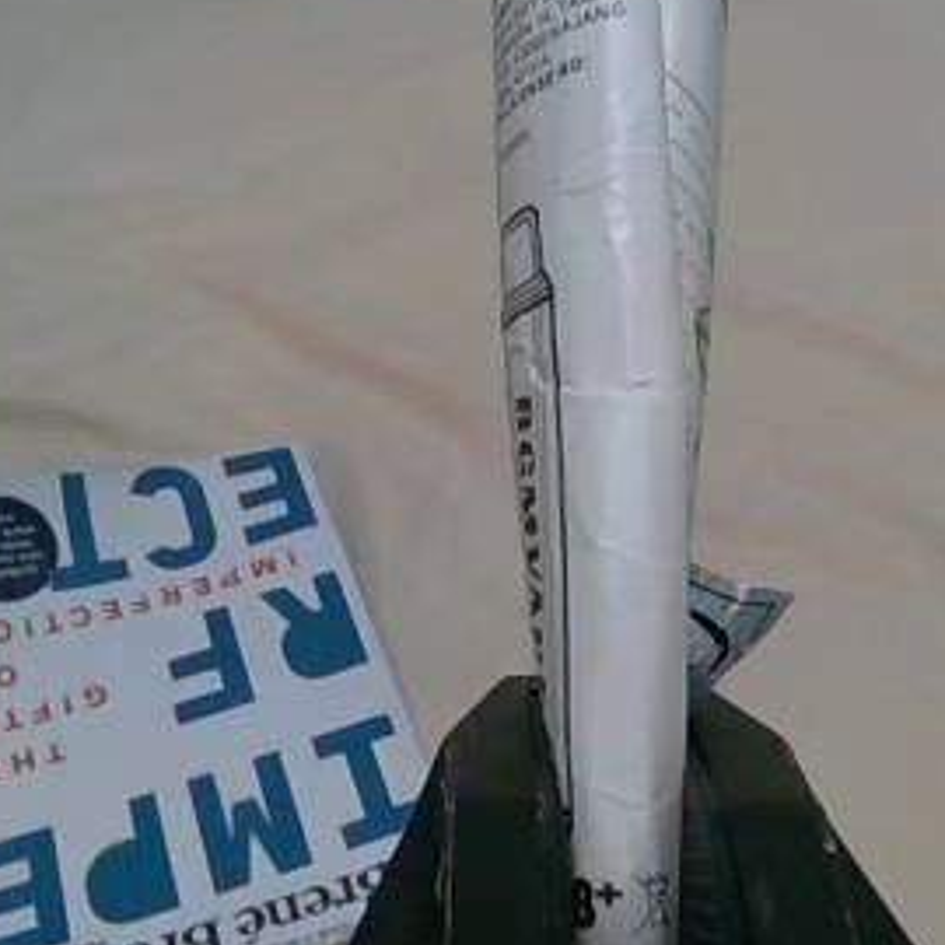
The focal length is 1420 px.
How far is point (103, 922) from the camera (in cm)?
39.1
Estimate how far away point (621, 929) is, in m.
0.081
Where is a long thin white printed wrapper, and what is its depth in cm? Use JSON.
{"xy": [593, 316], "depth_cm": 8.9}
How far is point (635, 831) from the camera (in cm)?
8.2
